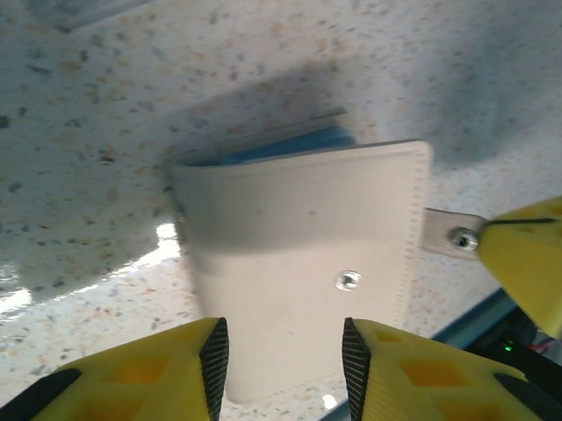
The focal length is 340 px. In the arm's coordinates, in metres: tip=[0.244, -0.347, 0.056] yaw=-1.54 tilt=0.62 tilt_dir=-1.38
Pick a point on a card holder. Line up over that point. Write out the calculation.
Card holder: pixel (282, 224)
Going straight down, the gripper lands at: (239, 288)
Error right in the image: about 0.013 m
Error up in the image: about 0.023 m
Image right, in the arm's axes = (cos(yaw), sin(yaw)) = (cos(-1.54), sin(-1.54)) = (0.031, -1.000)
Image up, in the arm's axes = (-sin(yaw), cos(yaw)) = (1.000, 0.031)
Move = error right * image right + error up * image up = 0.013 * (0.031, -1.000) + 0.023 * (1.000, 0.031) = (0.023, -0.012) m
Target = tip + move = (0.244, -0.347) + (0.023, -0.012) = (0.267, -0.359) m
Length of the move = sqrt(0.023^2 + (-0.012)^2) = 0.026 m
Lined up before the move (within 0.02 m)? 0.026 >= 0.02, so no
